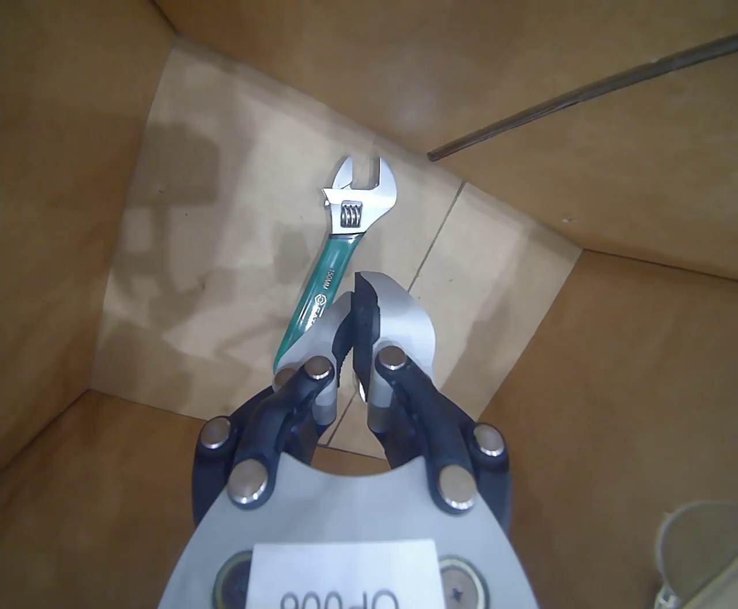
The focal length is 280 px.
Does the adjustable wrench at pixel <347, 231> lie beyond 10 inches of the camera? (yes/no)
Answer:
No.
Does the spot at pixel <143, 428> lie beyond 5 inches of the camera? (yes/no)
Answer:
Yes.
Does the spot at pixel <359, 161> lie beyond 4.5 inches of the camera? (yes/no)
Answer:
Yes.
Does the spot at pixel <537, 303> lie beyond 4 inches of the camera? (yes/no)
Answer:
Yes.
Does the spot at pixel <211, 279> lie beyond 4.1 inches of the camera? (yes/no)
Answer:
Yes.
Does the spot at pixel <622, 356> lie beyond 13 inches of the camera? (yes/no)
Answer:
No.
